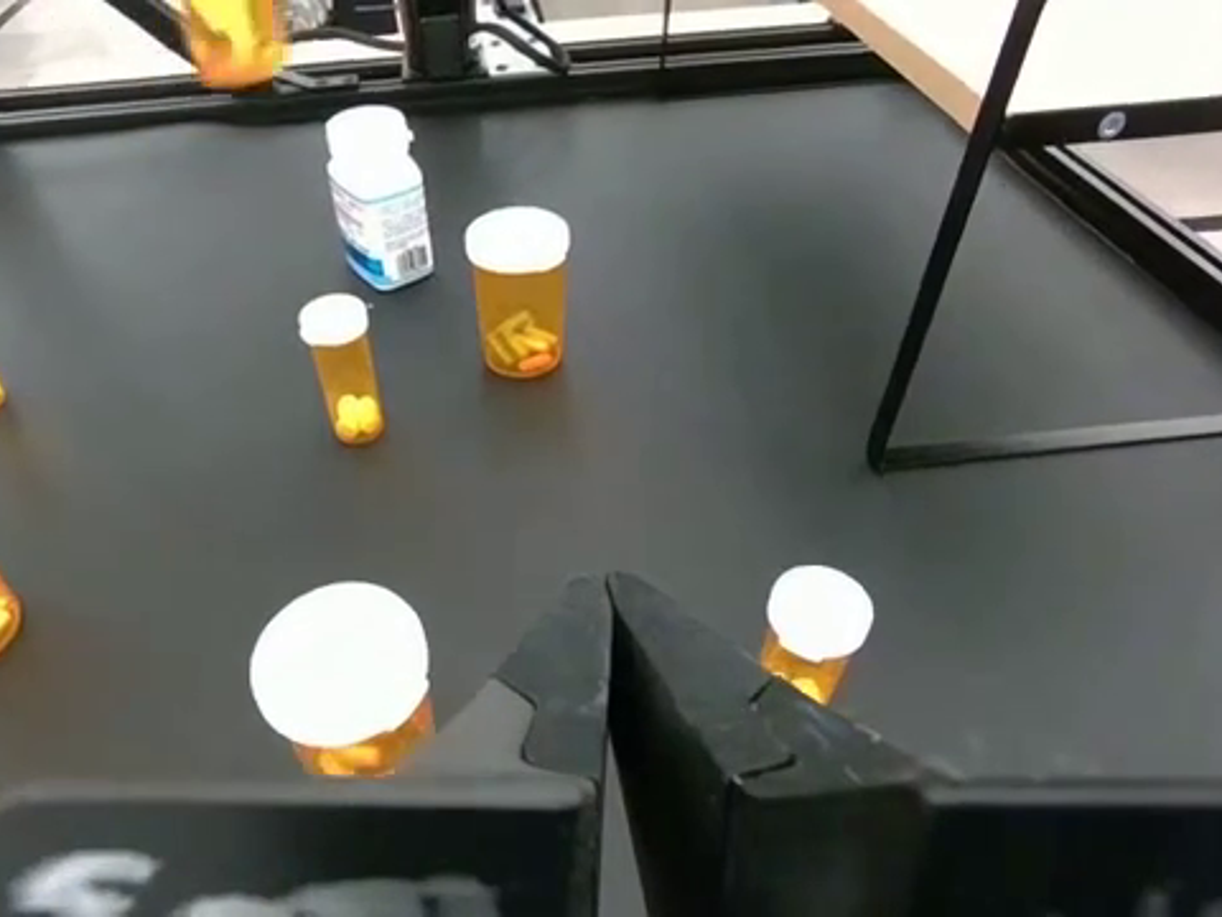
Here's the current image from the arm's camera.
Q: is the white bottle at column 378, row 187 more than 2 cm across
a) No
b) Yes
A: b
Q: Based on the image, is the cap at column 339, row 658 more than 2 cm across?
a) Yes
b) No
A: a
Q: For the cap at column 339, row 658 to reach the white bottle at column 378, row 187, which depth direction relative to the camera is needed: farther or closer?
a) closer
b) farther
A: b
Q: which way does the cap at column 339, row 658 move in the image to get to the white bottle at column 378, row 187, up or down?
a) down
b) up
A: b
